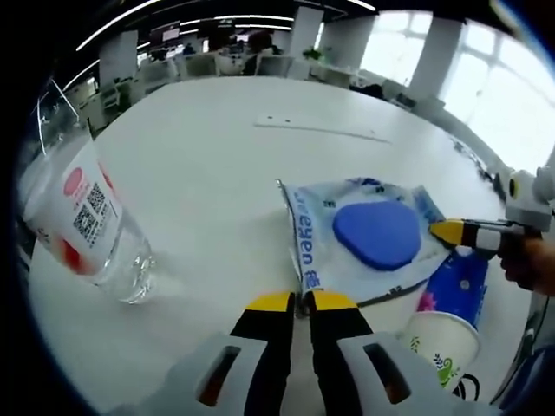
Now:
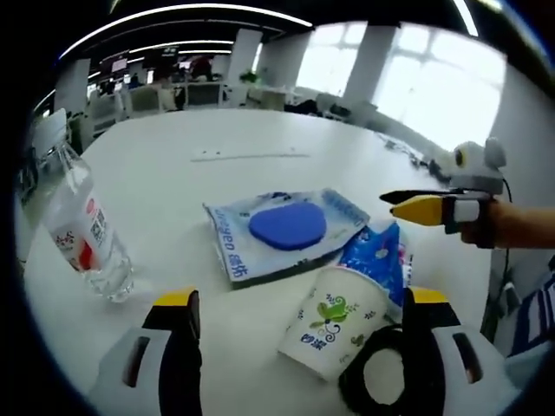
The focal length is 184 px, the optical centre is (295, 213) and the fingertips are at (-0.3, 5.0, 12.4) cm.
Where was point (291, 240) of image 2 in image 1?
[384, 255]
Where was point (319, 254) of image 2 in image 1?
[413, 282]
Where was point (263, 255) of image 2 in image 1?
[348, 272]
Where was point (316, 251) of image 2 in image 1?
[410, 277]
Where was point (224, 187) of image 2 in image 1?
[297, 162]
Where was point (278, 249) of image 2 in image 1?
[368, 266]
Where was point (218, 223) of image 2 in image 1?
[296, 214]
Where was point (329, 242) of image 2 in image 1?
[421, 265]
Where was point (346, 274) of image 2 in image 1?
[458, 328]
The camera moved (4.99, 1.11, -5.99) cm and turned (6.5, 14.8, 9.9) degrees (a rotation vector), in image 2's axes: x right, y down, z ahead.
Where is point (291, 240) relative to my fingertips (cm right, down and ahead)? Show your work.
Match in image 1: (384, 255)
Lens distortion: too large to triangulate
Depth ≈ 21.5 cm
Right of the camera = (x - centre x) × depth / focal length = (291 - 295) × 21.5 / 184 = -0.5 cm
Down from the camera = (y - centre y) × depth / focal length = (240 - 213) × 21.5 / 184 = 3.2 cm
Offset = (right, down, depth) - fingertips = (-0.5, 3.2, 21.5) - (-0.3, 5.0, 12.4) = (-0.2, -1.8, 9.1) cm
Would the fingertips close on that exact spot? no
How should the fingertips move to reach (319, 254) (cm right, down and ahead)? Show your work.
Match in image 1: (413, 282)
Lens distortion: too large to triangulate
Depth ≈ 20.7 cm
Right of the camera = (x - centre x) × depth / focal length = (319 - 295) × 20.7 / 184 = 2.7 cm
Down from the camera = (y - centre y) × depth / focal length = (254 - 213) × 20.7 / 184 = 4.6 cm
Offset = (right, down, depth) - fingertips = (2.7, 4.6, 20.7) - (-0.3, 5.0, 12.4) = (3.0, -0.4, 8.3) cm
Would the fingertips close on that exact spot? no
